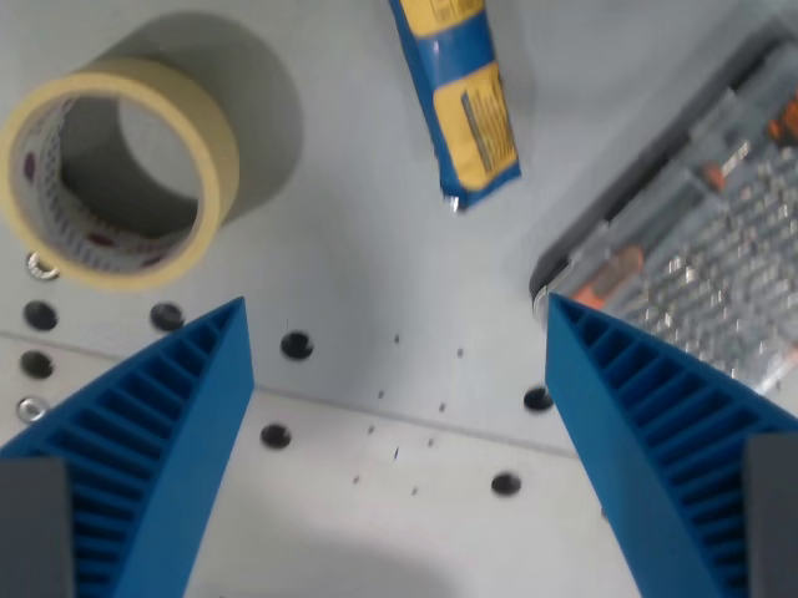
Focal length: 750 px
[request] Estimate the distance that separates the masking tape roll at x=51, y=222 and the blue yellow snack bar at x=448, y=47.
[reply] 19.5 cm
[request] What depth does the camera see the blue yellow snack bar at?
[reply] 32.1 cm
